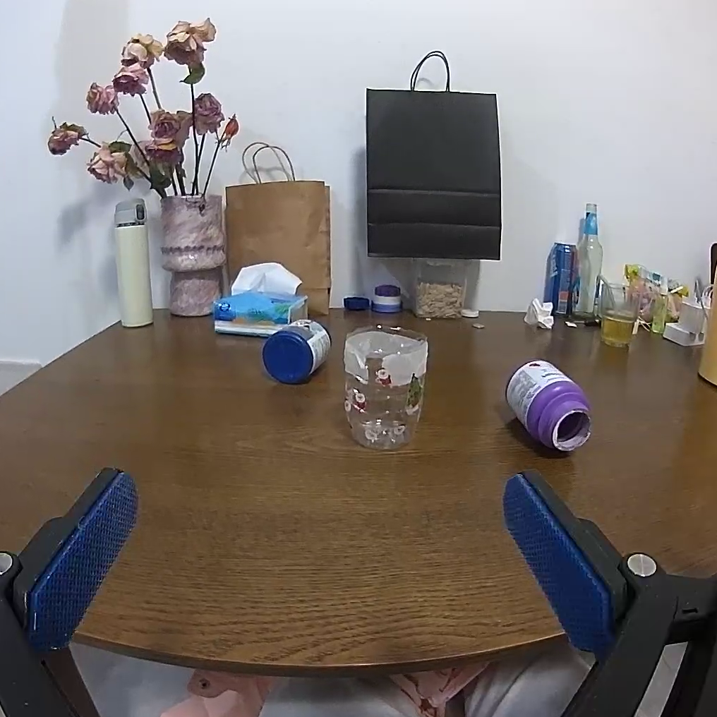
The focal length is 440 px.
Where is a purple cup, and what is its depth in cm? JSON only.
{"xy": [550, 406], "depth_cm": 33.3}
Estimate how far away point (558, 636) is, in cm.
16.4
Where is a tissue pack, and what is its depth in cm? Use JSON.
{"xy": [260, 306], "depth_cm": 67.6}
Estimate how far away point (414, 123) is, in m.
0.702
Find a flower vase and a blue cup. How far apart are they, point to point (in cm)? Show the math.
Flower vase: pixel (193, 253), depth ~ 78.0 cm
Blue cup: pixel (296, 352), depth ~ 48.9 cm
Difference in the image plane ~ 27.5 cm
Depth difference = 78.0 - 48.9 = 29.1 cm
Straight-line distance = sqrt(difference in the image plane**2 + depth difference**2) = sqrt(27.5**2 + 29.1**2) = 40.0 cm
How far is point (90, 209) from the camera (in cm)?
86.9
